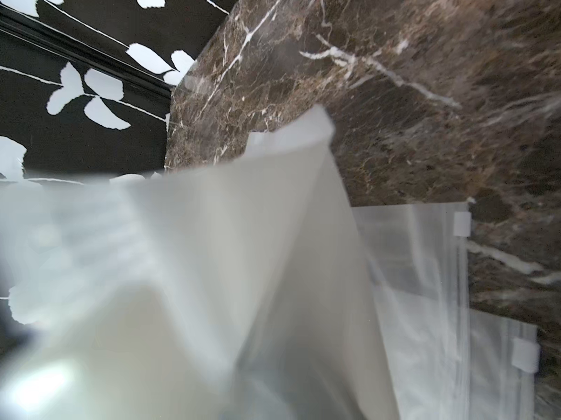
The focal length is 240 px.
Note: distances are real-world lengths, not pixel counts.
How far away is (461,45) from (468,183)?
0.077 meters

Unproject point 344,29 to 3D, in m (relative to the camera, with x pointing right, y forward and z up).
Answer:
(0.055, 0.210, 0.146)

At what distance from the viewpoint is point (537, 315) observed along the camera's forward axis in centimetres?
10.8

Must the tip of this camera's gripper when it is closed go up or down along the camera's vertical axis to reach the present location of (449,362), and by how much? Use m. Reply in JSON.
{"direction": "down", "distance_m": 0.023}

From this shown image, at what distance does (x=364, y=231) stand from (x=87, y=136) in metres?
0.629

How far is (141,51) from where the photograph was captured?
518 mm

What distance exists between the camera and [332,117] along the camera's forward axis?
0.207 m

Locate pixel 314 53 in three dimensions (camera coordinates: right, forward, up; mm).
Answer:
(32, 234, 142)

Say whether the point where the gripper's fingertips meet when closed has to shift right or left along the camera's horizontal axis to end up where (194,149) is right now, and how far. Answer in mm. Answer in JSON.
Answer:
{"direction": "left", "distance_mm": 158}

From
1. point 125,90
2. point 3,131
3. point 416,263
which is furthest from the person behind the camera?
point 125,90

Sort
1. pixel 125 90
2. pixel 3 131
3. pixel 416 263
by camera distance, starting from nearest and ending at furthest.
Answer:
pixel 416 263 < pixel 3 131 < pixel 125 90

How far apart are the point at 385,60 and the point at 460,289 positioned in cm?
15.1

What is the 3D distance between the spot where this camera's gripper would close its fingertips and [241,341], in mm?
58

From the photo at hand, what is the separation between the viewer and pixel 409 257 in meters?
0.148

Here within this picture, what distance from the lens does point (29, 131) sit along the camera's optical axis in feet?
1.499

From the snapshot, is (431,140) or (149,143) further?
(149,143)

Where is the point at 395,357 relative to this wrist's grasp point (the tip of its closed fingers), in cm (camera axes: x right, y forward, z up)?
(7.4, 5.2, -3.2)

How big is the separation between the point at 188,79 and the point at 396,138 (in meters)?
0.494

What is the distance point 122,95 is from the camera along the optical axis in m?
0.571

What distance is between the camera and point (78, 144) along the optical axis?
0.505m

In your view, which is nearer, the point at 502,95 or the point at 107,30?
the point at 502,95

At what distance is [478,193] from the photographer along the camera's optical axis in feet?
0.422

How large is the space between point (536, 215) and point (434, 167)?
0.048 metres

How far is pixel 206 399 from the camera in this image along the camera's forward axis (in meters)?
0.063

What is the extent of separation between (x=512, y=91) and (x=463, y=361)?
130 mm

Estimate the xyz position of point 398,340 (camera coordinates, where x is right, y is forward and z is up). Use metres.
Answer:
(0.072, 0.146, -0.075)

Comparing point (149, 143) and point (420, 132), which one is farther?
point (149, 143)
